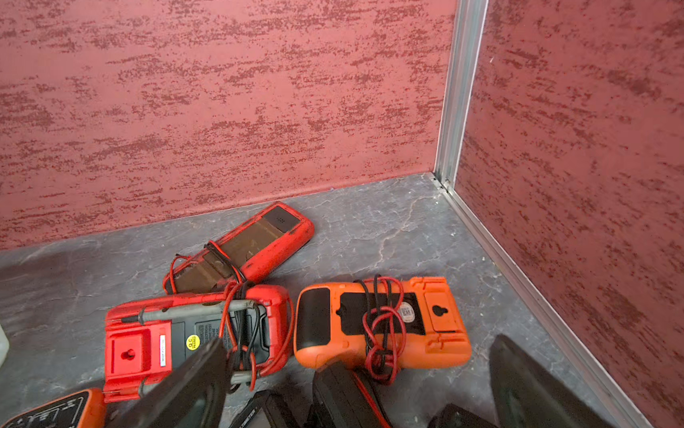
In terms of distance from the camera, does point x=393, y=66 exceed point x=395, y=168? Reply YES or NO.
NO
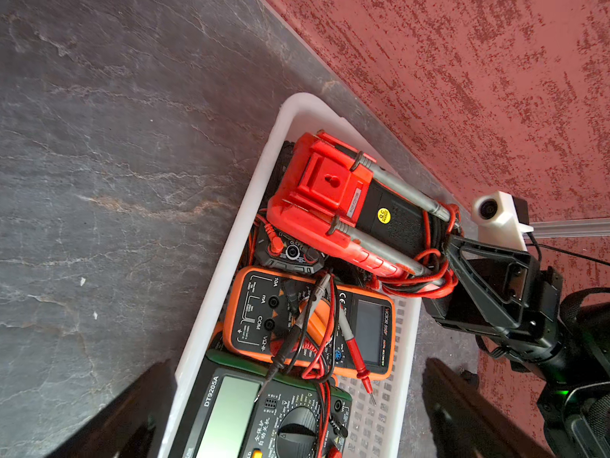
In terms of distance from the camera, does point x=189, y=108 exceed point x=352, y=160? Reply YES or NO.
YES
